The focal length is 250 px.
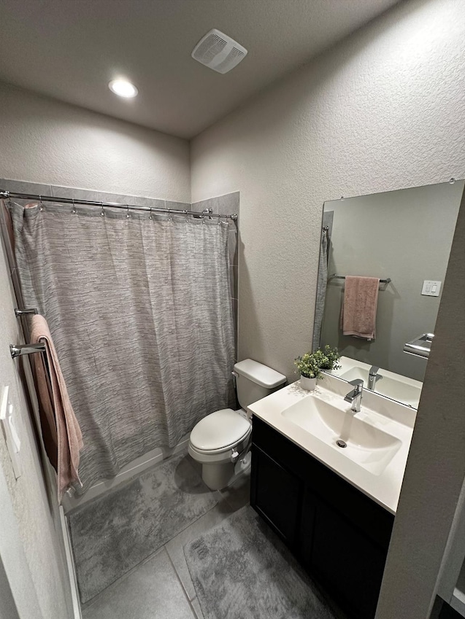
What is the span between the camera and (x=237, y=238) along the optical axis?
1.90m

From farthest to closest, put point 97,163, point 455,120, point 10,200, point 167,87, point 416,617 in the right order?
point 97,163 > point 167,87 > point 10,200 > point 455,120 > point 416,617

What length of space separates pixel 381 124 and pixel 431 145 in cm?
25

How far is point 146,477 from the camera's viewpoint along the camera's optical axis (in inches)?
71.8

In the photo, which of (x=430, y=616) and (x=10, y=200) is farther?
(x=10, y=200)

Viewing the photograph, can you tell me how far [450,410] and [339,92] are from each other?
57.8 inches

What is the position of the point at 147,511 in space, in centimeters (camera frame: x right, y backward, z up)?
(-54, -158, -129)

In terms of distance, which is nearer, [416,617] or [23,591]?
[23,591]

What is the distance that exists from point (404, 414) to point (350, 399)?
0.89 ft

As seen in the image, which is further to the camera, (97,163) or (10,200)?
(97,163)

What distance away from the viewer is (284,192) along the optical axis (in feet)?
5.02

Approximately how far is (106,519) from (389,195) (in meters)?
2.39

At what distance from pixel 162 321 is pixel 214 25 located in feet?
5.09

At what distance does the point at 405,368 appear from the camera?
119 cm

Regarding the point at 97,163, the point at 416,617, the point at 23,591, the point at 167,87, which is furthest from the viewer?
the point at 97,163

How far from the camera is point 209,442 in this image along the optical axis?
155 cm

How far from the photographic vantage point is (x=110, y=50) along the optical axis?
4.01ft

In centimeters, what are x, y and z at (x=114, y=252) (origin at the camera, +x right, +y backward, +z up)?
(-71, -149, 34)

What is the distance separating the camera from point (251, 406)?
4.38 ft

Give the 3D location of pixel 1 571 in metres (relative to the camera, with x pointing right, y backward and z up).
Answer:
(-0.33, -0.35, -0.37)

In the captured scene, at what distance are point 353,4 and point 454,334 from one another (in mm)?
1414

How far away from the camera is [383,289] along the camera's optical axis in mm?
1221

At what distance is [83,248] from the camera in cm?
139
